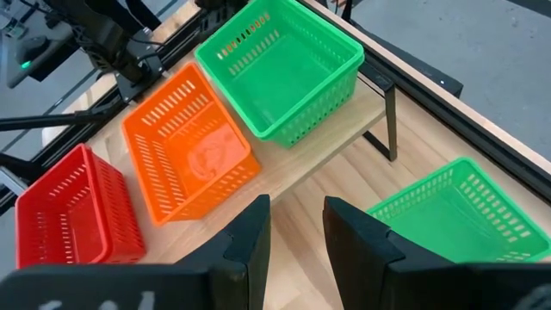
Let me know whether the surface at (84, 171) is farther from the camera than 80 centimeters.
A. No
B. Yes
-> A. No
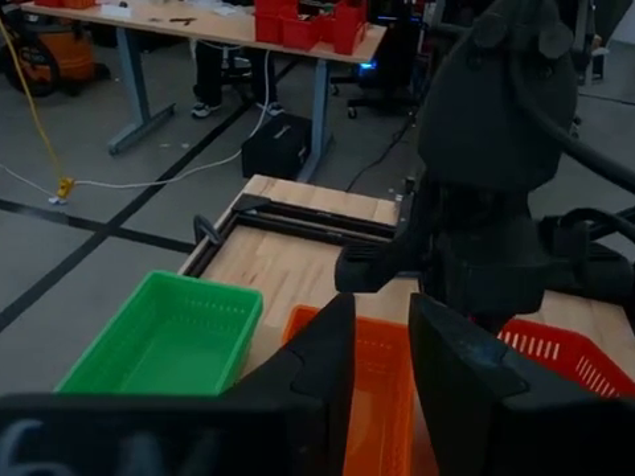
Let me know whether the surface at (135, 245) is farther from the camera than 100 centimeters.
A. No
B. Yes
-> B. Yes
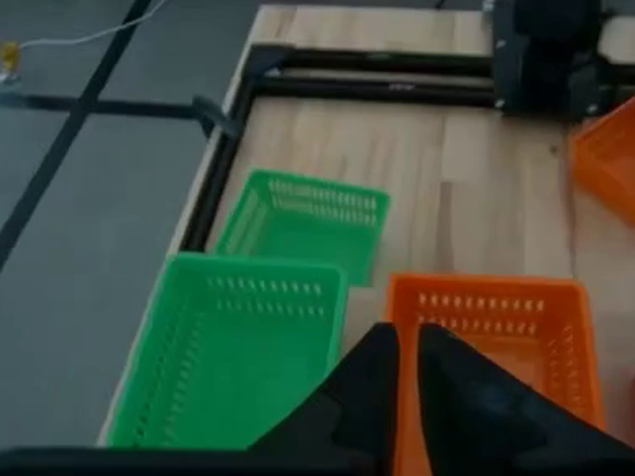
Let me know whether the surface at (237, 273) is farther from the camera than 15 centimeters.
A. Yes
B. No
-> A. Yes
